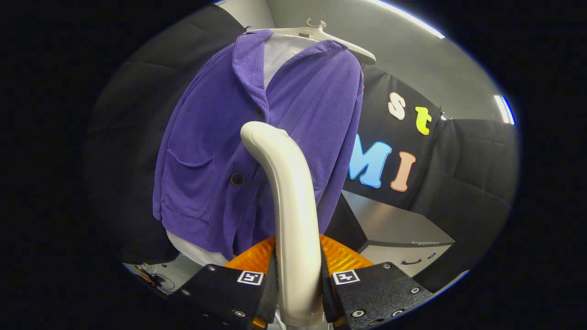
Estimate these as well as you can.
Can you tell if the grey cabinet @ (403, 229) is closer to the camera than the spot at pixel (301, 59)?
no
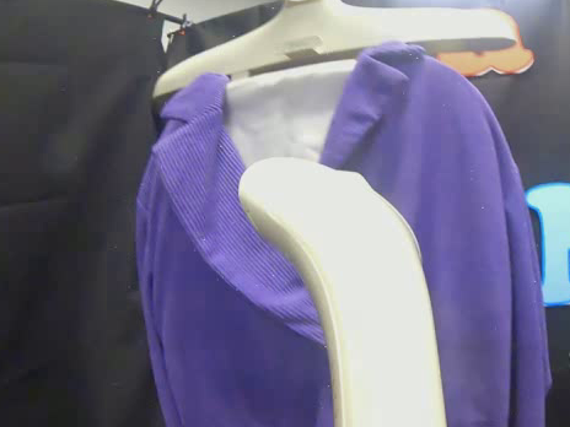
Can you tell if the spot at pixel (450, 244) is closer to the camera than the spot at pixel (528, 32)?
yes
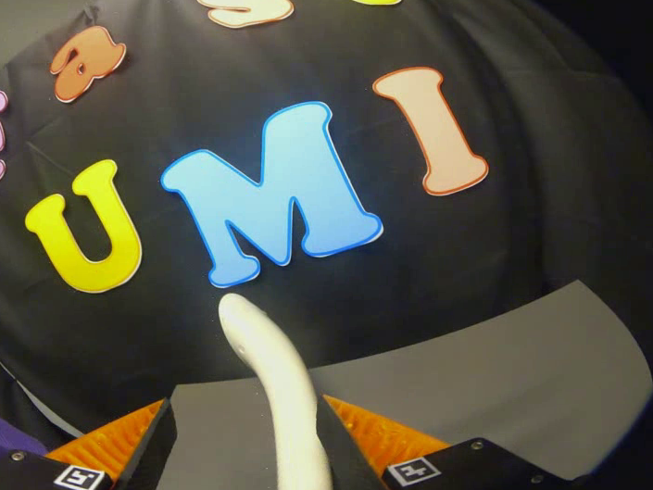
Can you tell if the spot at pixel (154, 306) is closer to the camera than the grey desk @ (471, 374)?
no
